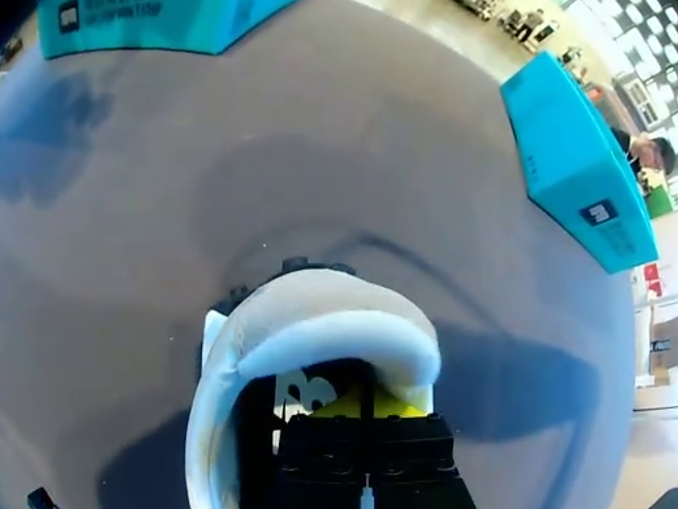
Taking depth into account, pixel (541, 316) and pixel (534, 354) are 4.7 centimetres apart.
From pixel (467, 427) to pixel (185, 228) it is 25.4 centimetres.
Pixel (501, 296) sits 22.9 centimetres from the camera.
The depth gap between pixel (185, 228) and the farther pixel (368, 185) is 5.6 centimetres.
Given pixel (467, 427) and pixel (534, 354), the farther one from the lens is pixel (534, 354).
